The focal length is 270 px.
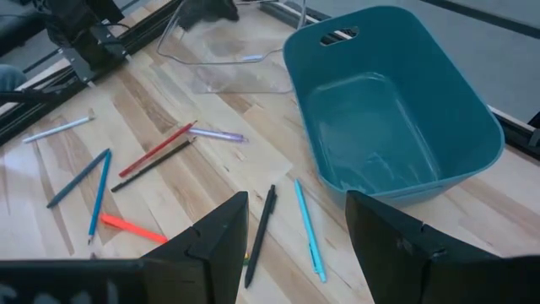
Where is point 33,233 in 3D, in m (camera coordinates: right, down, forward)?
(-0.417, 0.140, 0.477)

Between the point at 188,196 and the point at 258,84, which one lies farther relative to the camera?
the point at 258,84

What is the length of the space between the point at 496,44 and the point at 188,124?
1.784m

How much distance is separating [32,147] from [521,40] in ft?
7.012

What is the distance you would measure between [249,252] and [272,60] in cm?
37.3

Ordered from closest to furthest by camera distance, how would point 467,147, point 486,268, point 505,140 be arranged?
point 486,268
point 467,147
point 505,140

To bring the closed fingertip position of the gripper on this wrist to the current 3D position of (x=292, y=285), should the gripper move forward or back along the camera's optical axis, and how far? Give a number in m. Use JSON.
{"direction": "forward", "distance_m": 0.237}

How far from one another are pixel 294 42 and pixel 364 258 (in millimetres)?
373

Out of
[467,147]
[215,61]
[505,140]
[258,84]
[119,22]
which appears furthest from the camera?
[119,22]

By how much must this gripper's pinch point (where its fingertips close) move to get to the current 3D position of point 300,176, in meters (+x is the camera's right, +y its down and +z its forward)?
(0.036, 0.017, 0.310)

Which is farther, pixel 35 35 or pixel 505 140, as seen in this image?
pixel 35 35

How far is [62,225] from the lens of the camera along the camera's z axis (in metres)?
0.471

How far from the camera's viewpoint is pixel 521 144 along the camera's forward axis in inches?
14.14

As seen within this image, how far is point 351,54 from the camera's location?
0.446 meters

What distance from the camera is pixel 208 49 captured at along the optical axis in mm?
624

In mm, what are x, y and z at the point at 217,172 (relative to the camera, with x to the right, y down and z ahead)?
(-88, 32, 455)

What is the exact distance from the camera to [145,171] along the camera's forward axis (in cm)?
48.8

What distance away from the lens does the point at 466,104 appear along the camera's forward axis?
1.015 feet

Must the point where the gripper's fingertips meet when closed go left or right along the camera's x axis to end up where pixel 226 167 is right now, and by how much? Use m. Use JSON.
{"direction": "left", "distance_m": 0.083}

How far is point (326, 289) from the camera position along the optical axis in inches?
13.25

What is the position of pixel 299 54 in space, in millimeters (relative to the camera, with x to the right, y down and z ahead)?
(46, -153, 422)

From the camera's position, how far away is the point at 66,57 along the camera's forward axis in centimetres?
68.7

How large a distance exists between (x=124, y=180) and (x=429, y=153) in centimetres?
50.2

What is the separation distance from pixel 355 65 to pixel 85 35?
580 mm

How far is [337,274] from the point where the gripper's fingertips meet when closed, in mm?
278

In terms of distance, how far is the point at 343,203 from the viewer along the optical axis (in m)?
0.330

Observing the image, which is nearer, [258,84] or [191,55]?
[258,84]
